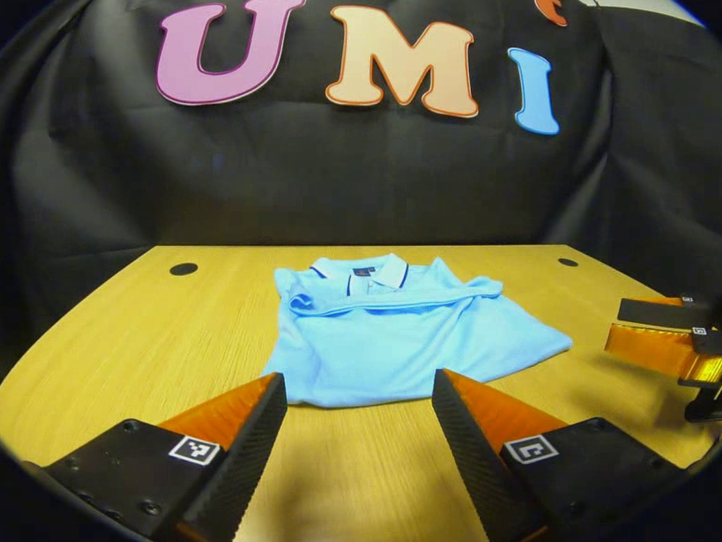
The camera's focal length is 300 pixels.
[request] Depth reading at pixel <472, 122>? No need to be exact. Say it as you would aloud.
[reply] five hundred forty-two millimetres
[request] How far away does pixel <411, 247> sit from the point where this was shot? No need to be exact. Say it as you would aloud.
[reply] six hundred twenty-one millimetres
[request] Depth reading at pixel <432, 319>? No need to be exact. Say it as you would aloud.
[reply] three hundred fifty-two millimetres
